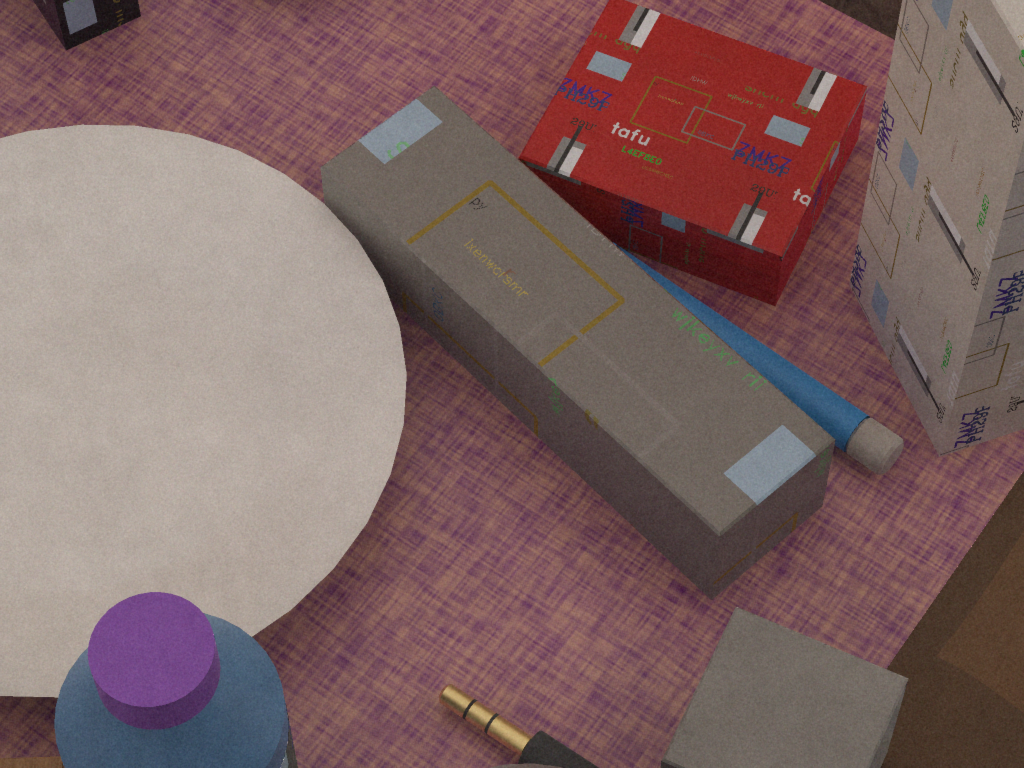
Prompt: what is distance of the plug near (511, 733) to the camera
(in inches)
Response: 28.7 in

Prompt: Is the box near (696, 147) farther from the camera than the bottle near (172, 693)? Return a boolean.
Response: True

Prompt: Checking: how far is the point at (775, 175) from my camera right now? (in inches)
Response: 31.6 in

